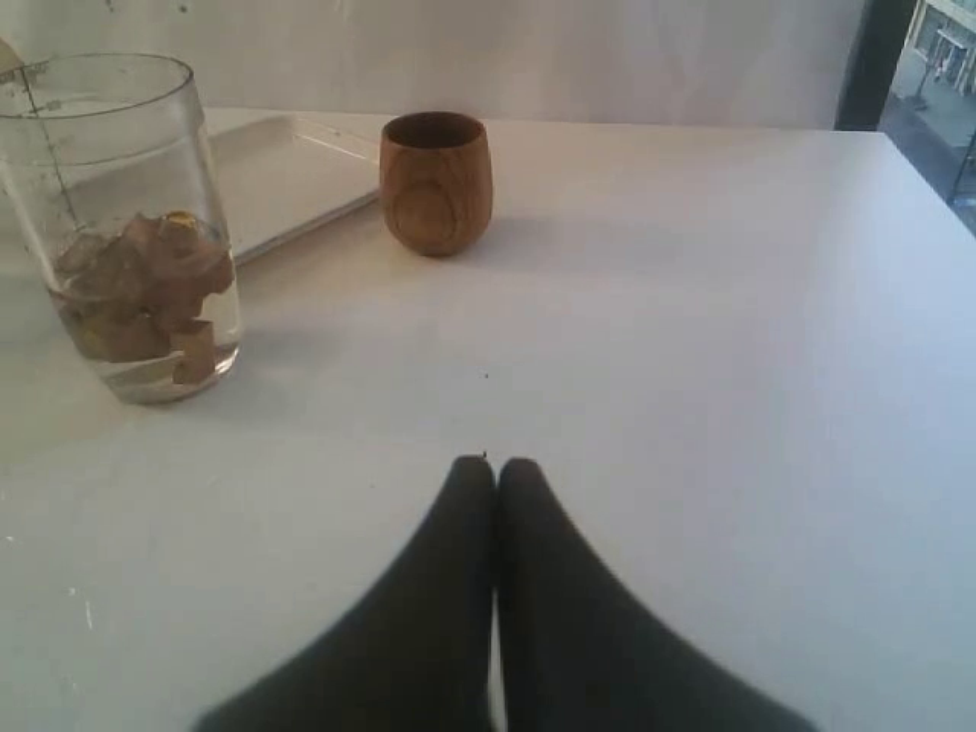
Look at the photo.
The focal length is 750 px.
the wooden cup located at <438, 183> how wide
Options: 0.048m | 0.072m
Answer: 0.072m
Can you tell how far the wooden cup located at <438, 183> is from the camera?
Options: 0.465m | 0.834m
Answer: 0.465m
